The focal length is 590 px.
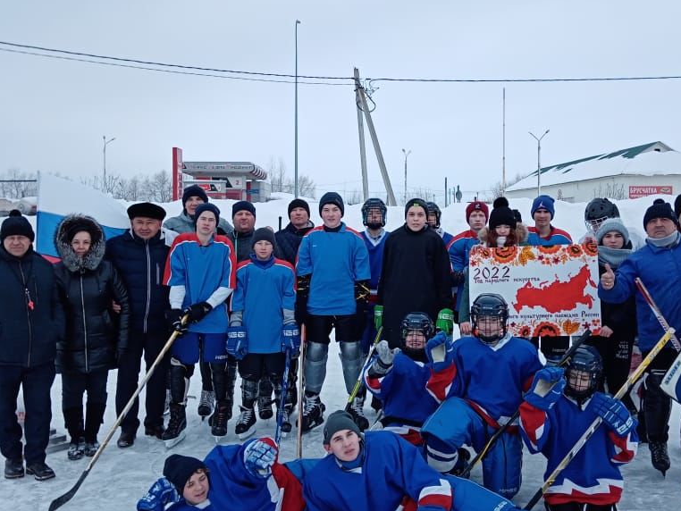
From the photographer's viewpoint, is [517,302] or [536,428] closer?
[536,428]

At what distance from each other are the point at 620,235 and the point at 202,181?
18638 mm

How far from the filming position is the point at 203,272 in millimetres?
4324

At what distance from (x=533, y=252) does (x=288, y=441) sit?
2.25m

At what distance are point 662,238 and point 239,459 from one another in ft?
9.34

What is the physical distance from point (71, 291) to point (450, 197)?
27455mm

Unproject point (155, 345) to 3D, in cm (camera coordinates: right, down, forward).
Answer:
(-131, 64, 430)

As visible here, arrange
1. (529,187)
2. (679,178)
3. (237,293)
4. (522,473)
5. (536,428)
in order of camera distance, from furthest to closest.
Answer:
(529,187) > (679,178) > (237,293) > (522,473) > (536,428)

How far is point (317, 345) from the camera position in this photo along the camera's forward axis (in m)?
4.56

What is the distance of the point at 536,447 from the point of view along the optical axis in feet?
9.94

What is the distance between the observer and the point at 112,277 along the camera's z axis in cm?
408

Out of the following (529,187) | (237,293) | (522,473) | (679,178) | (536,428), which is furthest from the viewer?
(529,187)

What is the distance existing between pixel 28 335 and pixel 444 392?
8.24ft

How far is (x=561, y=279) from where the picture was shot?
412 centimetres

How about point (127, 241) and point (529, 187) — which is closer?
point (127, 241)

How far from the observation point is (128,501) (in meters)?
3.47

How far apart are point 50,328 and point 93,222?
72 cm

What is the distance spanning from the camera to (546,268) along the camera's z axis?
417 centimetres

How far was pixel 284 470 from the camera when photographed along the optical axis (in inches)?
118

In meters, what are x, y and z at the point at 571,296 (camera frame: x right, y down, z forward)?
(1.63, 0.29, 4.09)

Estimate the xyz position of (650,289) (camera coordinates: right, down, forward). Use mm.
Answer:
(1982, 221, 3670)

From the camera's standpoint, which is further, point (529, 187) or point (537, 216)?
point (529, 187)

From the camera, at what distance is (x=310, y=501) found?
2952 millimetres
